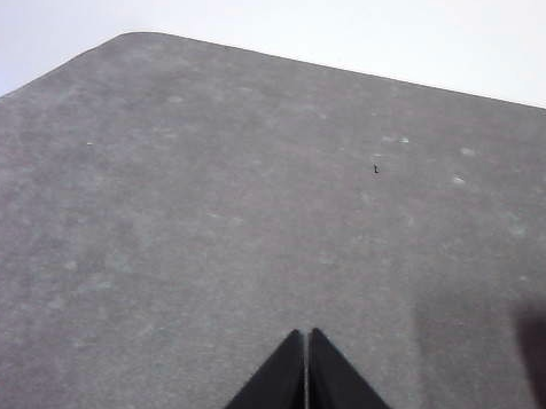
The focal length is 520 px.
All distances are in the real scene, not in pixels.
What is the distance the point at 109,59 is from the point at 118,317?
43.0cm

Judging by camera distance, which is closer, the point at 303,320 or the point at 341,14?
the point at 303,320

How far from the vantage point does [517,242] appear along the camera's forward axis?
0.41m

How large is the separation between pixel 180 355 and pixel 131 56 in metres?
0.48

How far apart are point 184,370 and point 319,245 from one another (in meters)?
0.14

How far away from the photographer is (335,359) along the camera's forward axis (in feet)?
0.35

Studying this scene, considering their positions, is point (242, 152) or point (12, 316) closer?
point (12, 316)

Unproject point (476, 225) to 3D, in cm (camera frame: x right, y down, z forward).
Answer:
(16.8, 1.7, 41.9)

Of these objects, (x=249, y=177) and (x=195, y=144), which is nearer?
(x=249, y=177)

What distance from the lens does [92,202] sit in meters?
0.38

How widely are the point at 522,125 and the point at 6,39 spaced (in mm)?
728

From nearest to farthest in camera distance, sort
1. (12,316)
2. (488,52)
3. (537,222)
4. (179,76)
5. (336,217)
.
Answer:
(12,316)
(336,217)
(537,222)
(179,76)
(488,52)

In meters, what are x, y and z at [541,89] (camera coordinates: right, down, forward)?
(0.370, -0.158, 0.698)

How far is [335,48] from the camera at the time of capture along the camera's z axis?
719 millimetres

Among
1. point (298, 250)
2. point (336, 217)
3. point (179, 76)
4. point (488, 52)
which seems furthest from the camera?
point (488, 52)

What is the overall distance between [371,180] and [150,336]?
25.5 cm

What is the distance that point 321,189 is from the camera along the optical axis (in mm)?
438

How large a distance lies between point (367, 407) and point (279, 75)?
2.038 feet

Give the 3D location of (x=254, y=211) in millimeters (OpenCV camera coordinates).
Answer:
(-14, 5, 396)

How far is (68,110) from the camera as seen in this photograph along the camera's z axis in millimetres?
500

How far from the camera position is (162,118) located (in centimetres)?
51.3

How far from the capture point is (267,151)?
484mm

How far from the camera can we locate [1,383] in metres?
0.25
